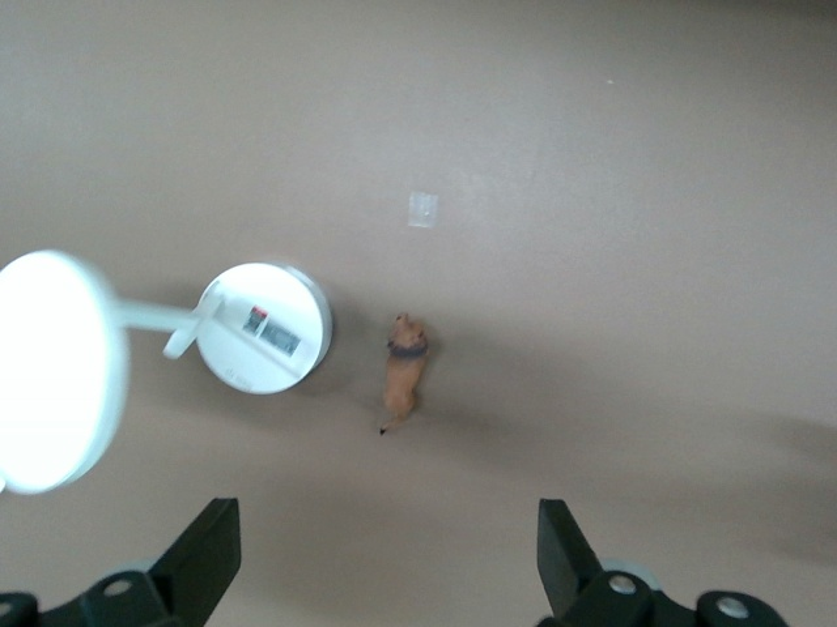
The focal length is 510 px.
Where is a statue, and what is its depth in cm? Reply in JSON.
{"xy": [403, 375], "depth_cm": 42.5}
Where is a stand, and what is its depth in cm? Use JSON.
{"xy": [263, 325], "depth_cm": 46.0}
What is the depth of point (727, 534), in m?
0.482
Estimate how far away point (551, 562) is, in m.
0.132
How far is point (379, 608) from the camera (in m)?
0.523
